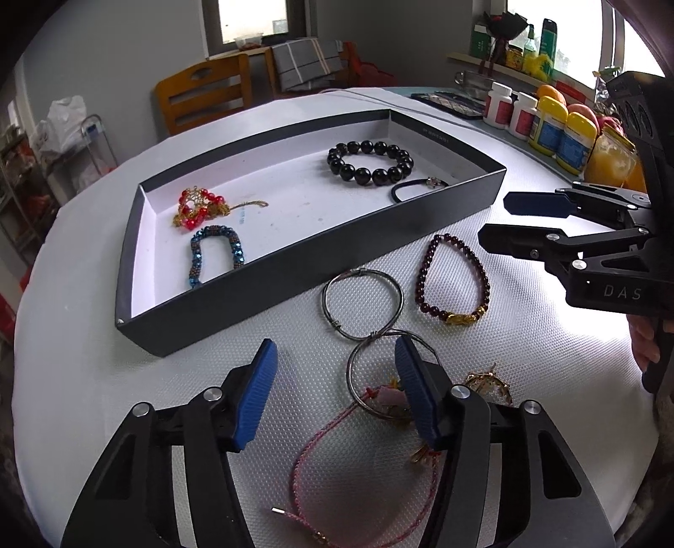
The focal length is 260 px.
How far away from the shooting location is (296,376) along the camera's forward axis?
4.82 inches

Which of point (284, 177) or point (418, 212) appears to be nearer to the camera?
point (418, 212)

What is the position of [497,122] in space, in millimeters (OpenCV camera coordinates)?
(309, -301, 361)

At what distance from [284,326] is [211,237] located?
0.10 meters

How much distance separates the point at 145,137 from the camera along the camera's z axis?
0.81 meters

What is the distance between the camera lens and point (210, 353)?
129mm

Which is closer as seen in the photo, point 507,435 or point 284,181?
point 507,435

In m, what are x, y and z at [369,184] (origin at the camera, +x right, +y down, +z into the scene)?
(0.029, -0.083, 0.218)

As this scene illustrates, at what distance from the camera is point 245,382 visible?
0.08 meters

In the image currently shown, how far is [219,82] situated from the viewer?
0.79 m

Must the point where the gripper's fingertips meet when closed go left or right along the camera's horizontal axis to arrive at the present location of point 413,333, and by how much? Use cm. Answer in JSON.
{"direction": "right", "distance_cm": 4.2}

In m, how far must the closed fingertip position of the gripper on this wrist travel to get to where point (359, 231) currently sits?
0.06

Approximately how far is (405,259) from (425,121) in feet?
1.06

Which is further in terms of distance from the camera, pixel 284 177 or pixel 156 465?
pixel 284 177

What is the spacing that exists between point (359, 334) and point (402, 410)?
0.05m

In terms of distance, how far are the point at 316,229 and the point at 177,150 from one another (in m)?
0.34

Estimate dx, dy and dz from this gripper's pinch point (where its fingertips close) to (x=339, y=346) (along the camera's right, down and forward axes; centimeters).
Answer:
(0.1, 0.1, 0.1)

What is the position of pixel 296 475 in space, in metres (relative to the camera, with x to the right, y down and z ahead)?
(-0.018, 0.089, 0.091)

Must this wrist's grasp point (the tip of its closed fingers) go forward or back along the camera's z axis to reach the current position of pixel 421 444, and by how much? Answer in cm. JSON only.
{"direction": "back", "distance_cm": 3.3}

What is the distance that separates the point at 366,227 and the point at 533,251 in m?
0.09

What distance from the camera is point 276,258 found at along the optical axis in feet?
0.39

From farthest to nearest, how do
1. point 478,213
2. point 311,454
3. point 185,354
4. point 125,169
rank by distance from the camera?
point 125,169 > point 478,213 > point 185,354 > point 311,454

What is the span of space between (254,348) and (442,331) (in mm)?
103

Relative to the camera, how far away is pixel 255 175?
23.8 centimetres

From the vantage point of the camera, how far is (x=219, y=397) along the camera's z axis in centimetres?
7.1

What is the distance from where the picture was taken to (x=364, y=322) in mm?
140

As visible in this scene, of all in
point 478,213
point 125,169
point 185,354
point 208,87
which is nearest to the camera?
point 185,354
